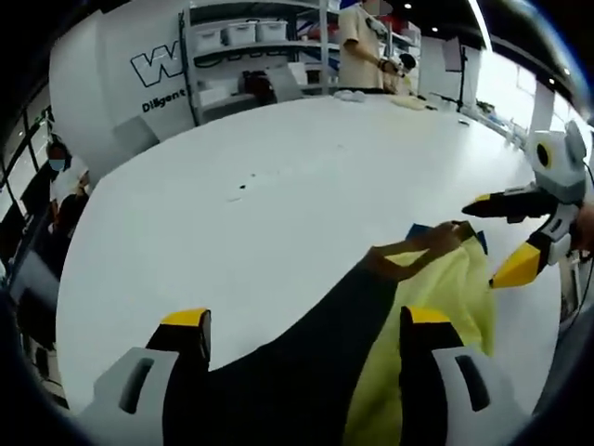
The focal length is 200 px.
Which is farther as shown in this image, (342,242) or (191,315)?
(342,242)

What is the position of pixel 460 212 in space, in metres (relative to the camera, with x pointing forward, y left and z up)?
(0.237, -0.251, 0.016)

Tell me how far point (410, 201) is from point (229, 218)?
0.840 ft

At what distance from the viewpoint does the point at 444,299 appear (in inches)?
4.56

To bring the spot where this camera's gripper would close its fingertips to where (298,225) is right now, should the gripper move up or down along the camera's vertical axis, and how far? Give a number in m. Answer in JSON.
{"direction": "up", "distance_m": 0.047}

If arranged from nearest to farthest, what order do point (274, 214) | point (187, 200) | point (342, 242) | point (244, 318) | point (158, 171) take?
point (244, 318)
point (342, 242)
point (274, 214)
point (187, 200)
point (158, 171)

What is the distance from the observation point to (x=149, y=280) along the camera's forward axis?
178mm

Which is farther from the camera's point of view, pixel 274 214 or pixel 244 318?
pixel 274 214

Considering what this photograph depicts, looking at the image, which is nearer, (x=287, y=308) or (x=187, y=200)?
(x=287, y=308)

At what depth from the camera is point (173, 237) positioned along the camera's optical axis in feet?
0.747

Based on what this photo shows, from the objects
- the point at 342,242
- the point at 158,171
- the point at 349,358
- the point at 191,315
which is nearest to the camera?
the point at 191,315

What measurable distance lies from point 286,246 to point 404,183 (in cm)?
22.2

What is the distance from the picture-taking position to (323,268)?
0.190m

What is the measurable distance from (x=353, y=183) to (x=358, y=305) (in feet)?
0.631

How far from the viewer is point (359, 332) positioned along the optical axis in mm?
136

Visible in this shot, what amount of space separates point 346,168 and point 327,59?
2.305m

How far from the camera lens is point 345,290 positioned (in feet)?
0.548

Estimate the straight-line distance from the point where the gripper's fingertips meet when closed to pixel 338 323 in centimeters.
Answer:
5.0

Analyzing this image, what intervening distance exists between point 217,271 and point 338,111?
67.9 cm

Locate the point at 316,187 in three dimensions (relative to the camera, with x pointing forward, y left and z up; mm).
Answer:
(287, -21, 52)

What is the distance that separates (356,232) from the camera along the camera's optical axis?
0.724 ft

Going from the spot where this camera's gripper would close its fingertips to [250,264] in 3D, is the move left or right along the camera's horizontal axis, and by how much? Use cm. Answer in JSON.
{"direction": "left", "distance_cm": 5.1}

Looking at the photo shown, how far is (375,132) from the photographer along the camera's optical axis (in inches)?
18.48

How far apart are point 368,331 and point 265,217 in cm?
17.5

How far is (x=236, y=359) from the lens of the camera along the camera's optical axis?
127 mm

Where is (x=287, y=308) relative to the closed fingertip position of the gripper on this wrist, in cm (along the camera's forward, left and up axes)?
(3.7, 1.0, -2.5)

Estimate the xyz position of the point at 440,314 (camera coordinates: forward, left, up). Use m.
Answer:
(0.082, -0.078, -0.052)
